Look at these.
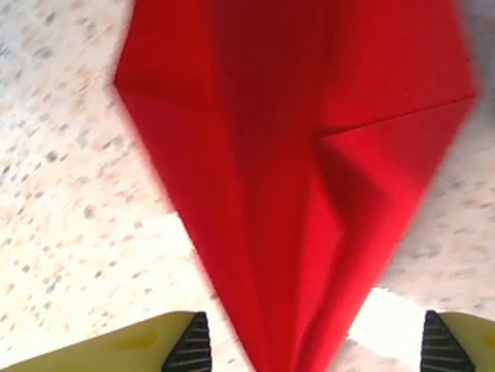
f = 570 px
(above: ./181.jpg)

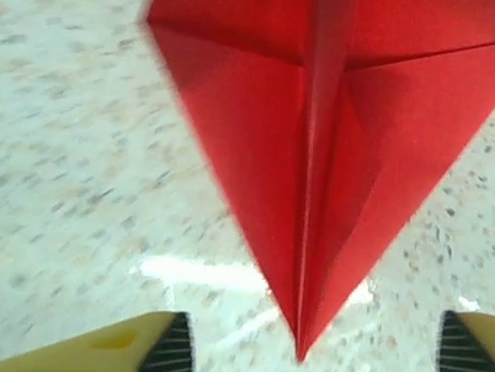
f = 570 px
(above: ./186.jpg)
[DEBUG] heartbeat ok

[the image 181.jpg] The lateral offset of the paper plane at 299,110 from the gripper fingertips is 0.4 centimeters to the left.
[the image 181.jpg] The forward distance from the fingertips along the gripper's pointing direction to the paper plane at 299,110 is 7.3 centimeters.
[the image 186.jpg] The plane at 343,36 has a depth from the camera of 13.7 centimeters.
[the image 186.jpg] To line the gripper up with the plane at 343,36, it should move 0.7 centimeters to the right and 3.2 centimeters up.
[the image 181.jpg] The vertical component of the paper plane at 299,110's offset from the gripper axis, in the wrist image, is 0.8 centimeters up.
